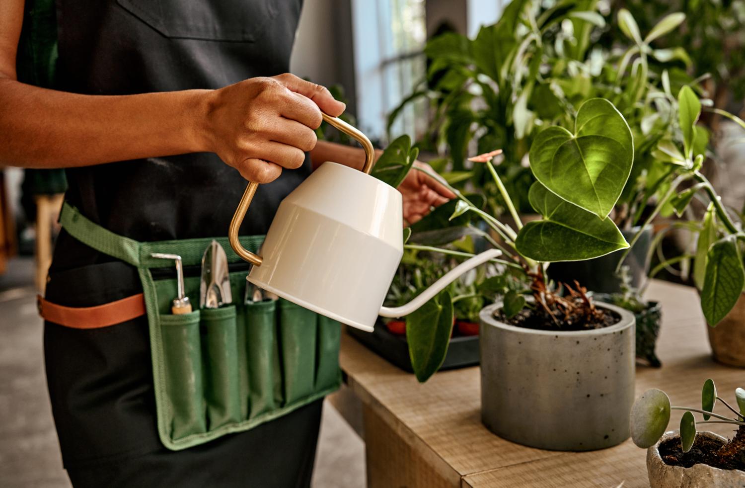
Taking depth into account, what's the distance between the tool pouch at (220, 344) and the metal trowel at (214, 278)? A rough figure will do. Reply in plain English.
Answer:
Straight-line distance, the tool pouch at (220, 344) to the metal trowel at (214, 278): 85 millimetres.
What's the z-distance of the tool pouch at (220, 344) from the camera? A rough figure will do. Use a full sentence.
Answer:
Along the camera's viewing axis, the tool pouch at (220, 344) is 1170 millimetres out.
Give me the width of the tool pouch at (220, 344), please. A rough figure will do. Use a full sentence.
Answer:
Edge to edge, the tool pouch at (220, 344) spans 374 millimetres.
